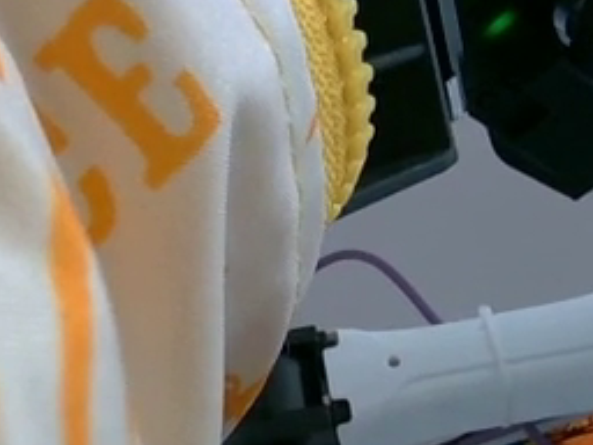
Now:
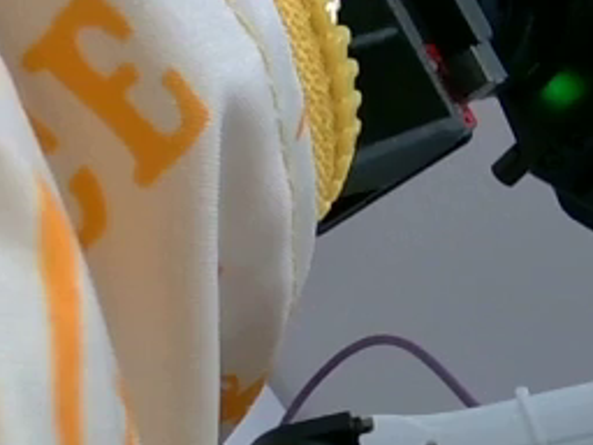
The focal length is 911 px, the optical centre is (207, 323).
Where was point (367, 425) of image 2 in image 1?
[331, 339]
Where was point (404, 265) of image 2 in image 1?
hidden
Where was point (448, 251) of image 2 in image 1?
hidden
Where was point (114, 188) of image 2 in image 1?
moved
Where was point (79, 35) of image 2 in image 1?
moved
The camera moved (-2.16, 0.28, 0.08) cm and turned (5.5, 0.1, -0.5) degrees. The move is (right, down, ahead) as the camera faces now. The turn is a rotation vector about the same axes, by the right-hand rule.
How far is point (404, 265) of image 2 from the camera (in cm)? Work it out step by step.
Match in image 1: hidden, so can't triangulate
Estimated depth ≈ 77.8 cm
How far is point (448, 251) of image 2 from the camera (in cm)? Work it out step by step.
Match in image 1: hidden, so can't triangulate
Estimated depth ≈ 76.5 cm
